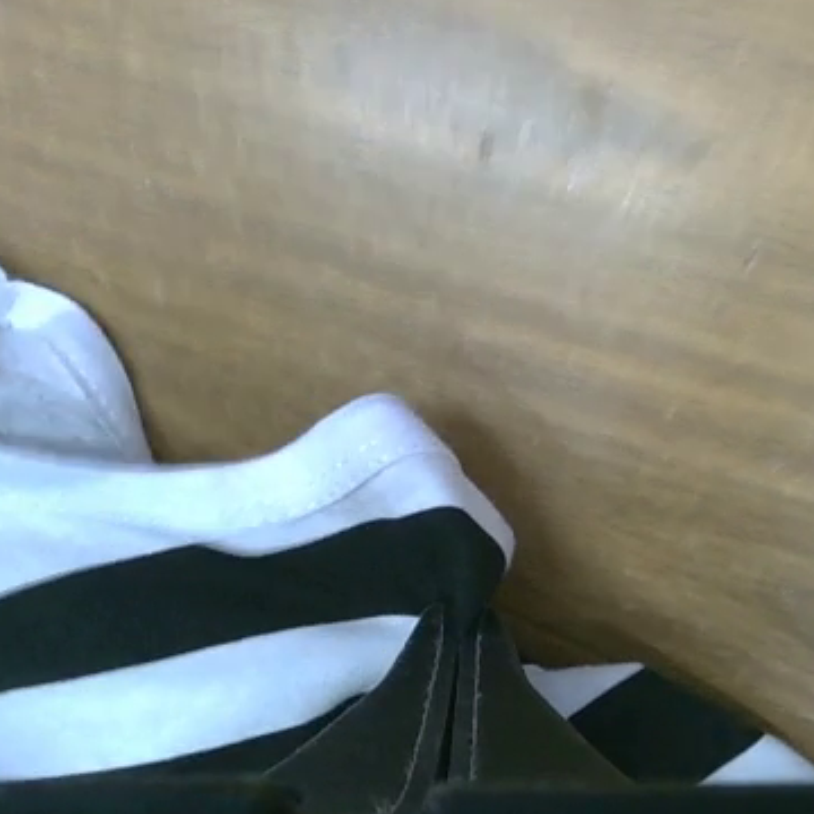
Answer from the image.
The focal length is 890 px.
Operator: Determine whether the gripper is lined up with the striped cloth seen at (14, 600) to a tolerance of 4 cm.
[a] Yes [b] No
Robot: [b]
